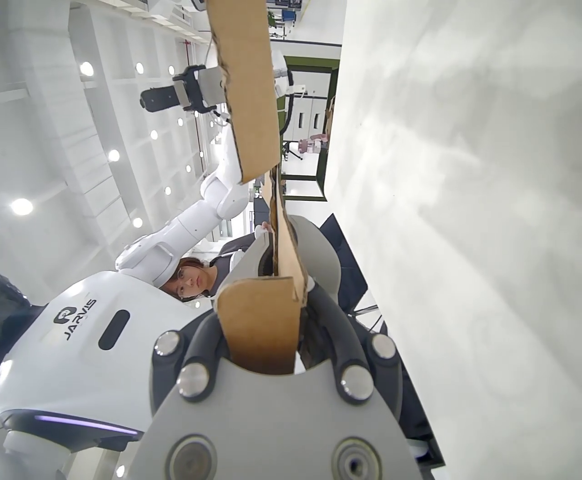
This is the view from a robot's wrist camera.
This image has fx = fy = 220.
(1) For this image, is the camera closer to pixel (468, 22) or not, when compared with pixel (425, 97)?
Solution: yes
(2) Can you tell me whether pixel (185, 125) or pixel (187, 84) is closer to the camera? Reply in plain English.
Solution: The nearer to the camera, of pixel (185, 125) and pixel (187, 84), is pixel (187, 84).
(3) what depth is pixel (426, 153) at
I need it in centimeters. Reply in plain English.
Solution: In this image, the depth of pixel (426, 153) is roughly 24.8 centimetres.
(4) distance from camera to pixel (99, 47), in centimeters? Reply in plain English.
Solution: The scene depth at pixel (99, 47) is 364.3 centimetres.
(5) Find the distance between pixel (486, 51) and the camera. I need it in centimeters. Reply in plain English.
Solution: The scene depth at pixel (486, 51) is 16.1 centimetres.
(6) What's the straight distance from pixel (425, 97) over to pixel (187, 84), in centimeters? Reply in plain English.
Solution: Going straight from pixel (425, 97) to pixel (187, 84) covers 27.6 centimetres.
